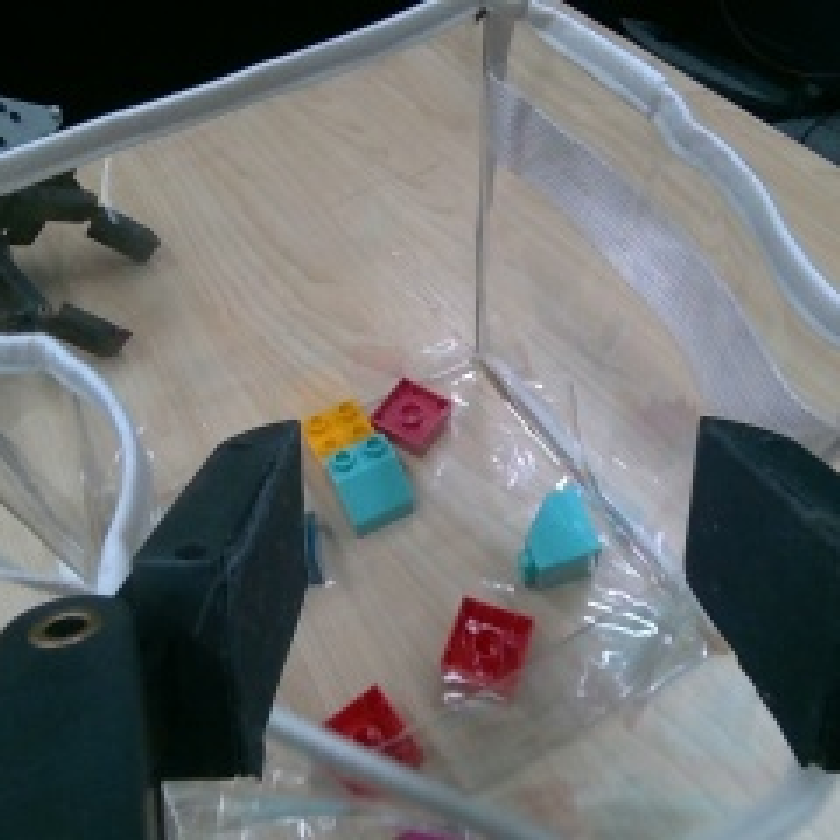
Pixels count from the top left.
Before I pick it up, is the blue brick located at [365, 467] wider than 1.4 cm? Yes
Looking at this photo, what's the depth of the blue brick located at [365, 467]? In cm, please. The camera is 35.5 cm from the blue brick located at [365, 467].
